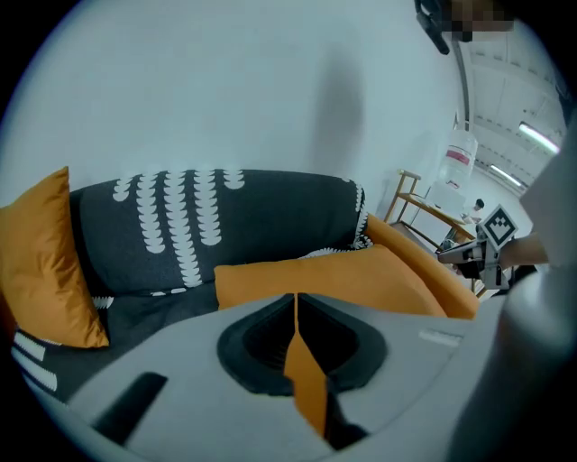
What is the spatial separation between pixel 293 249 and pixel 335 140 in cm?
38.2

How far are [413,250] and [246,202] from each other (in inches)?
21.03

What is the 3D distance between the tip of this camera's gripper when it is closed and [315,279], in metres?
0.16

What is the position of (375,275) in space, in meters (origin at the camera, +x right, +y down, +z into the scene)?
(0.191, 0.113, 0.276)

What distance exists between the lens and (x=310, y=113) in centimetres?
31.3

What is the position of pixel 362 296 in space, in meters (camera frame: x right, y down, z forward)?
(0.135, 0.134, 0.228)

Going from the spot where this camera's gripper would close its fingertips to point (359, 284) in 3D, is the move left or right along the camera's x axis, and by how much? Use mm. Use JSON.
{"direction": "right", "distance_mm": 129}

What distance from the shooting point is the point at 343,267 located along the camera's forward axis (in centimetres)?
29.4

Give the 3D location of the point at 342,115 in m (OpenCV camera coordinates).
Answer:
(0.160, -0.359, 0.353)

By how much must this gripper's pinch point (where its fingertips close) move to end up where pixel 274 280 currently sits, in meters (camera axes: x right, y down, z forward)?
(-0.042, 0.047, 0.135)

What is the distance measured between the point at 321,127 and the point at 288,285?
0.43m

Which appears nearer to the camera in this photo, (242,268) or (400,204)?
(242,268)

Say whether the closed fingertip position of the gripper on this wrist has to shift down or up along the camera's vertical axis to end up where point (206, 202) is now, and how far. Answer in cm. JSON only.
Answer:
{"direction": "up", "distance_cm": 10.5}

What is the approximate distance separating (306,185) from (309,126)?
0.567 ft

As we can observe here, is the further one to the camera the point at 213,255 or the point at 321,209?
the point at 321,209

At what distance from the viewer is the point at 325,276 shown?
264 millimetres

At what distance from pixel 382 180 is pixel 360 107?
1.330ft

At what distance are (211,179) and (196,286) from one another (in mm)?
263

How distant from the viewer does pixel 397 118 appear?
448 mm

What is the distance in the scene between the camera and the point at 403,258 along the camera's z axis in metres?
0.38

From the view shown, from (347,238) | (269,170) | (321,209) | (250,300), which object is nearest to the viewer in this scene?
(250,300)

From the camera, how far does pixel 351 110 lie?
352 millimetres

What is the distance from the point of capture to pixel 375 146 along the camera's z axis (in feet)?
1.59

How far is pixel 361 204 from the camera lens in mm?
515

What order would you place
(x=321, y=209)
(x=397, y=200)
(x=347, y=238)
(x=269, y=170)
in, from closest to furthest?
(x=269, y=170), (x=321, y=209), (x=347, y=238), (x=397, y=200)

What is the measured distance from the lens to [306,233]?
0.41m

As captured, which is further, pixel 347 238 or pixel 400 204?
pixel 400 204
